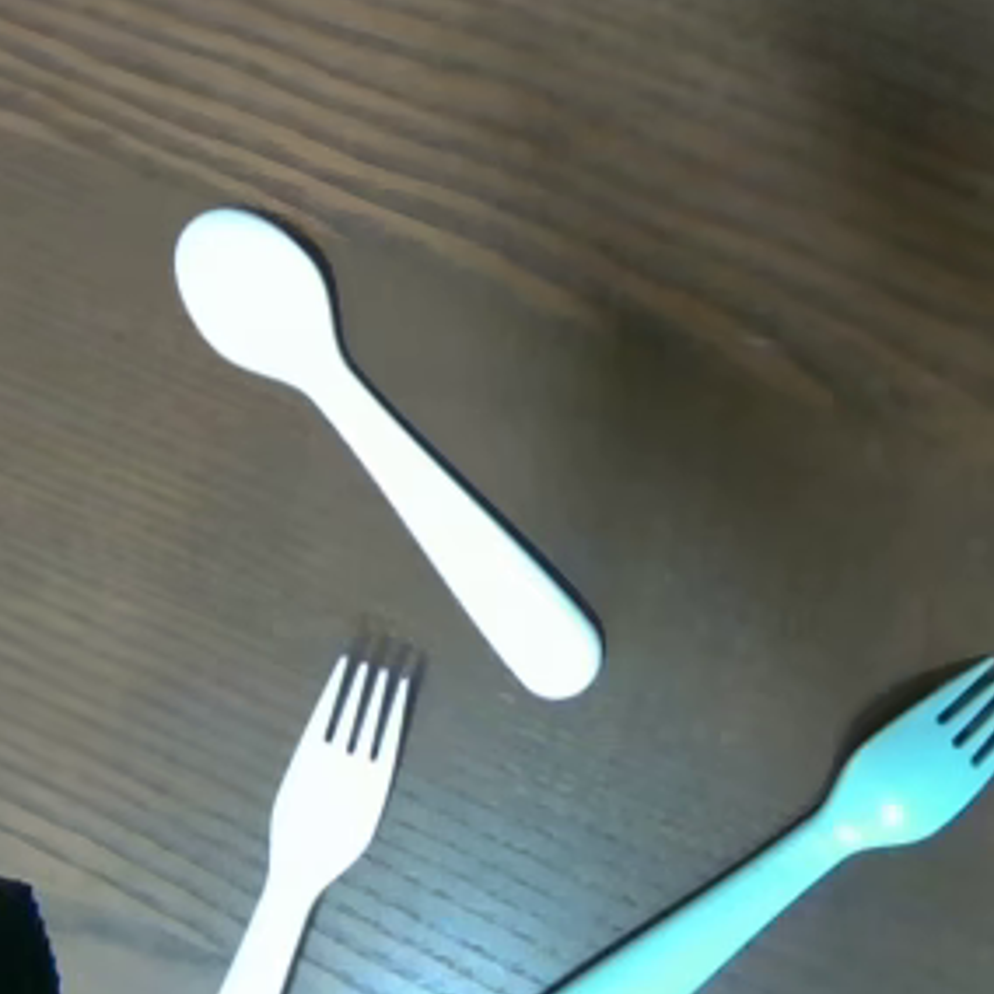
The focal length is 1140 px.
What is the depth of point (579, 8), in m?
0.305
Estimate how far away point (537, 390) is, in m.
0.292
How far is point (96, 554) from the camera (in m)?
0.294
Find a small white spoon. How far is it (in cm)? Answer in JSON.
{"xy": [400, 488], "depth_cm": 29.0}
